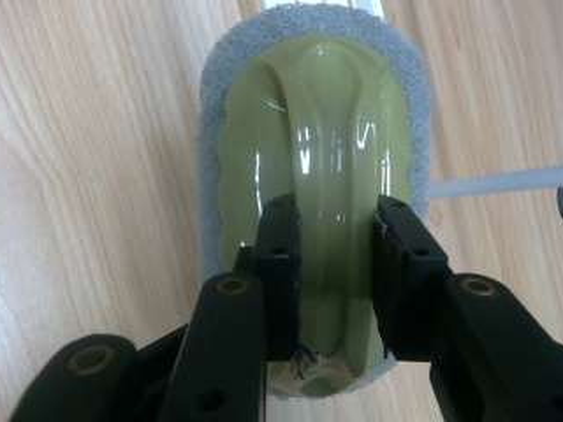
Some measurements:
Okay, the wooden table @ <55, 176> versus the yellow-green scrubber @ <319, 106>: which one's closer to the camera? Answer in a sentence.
It's the yellow-green scrubber.
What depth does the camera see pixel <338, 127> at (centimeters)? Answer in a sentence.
I'd say 9.2 centimeters.
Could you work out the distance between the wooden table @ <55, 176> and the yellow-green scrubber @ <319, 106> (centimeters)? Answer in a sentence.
I get 12.2 centimeters.
